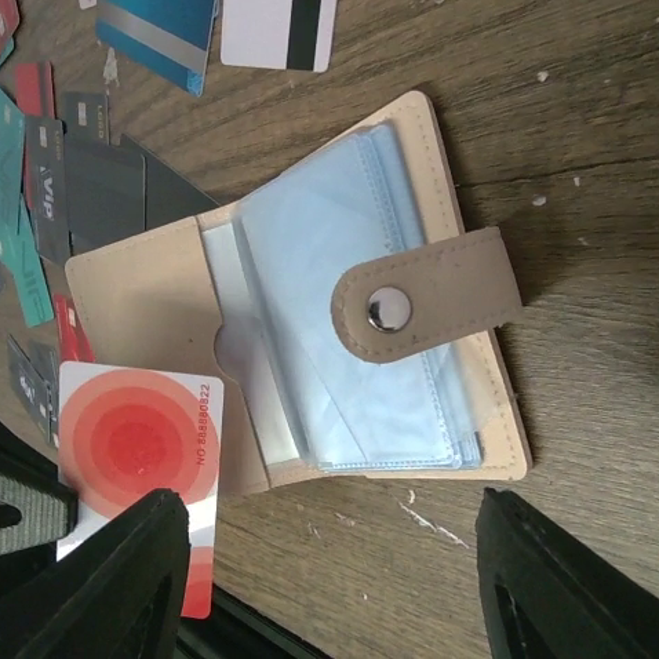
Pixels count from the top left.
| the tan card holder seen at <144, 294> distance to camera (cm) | 20.1 |
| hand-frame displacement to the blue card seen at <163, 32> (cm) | 6.8 left, then 8.8 up, then 17.0 forward |
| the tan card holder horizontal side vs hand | left |
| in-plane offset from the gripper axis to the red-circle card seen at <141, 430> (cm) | 6.1 left, then 3.2 down |
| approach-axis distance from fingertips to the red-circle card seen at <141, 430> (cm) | 7.0 |
